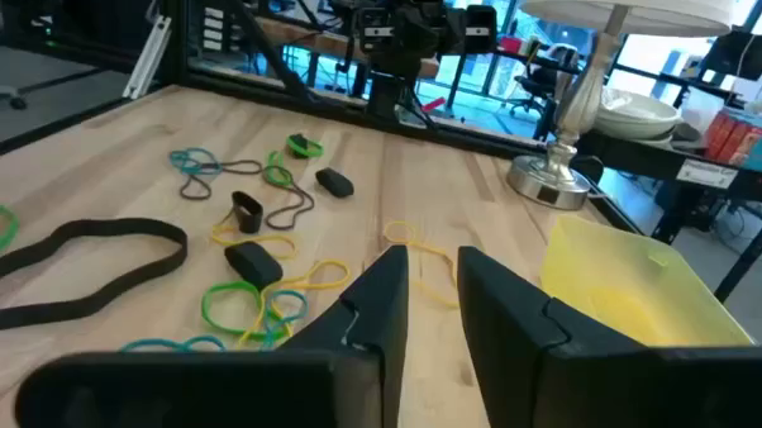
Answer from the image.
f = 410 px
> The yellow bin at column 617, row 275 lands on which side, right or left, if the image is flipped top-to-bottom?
Right.
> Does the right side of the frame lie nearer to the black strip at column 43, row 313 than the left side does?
No.
